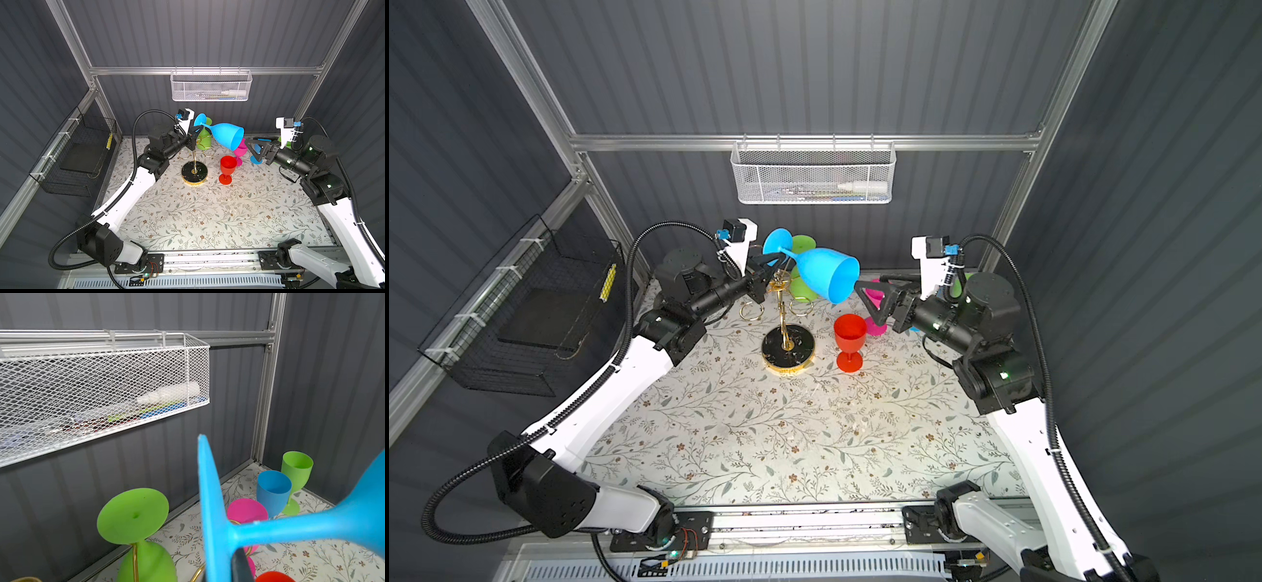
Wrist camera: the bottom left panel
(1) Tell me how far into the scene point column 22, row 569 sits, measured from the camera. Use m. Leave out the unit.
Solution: 0.472
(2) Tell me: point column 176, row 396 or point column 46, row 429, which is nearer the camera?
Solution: point column 46, row 429
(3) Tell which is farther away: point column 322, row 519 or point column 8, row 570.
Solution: point column 8, row 570
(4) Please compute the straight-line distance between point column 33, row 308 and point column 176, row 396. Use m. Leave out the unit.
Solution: 0.230
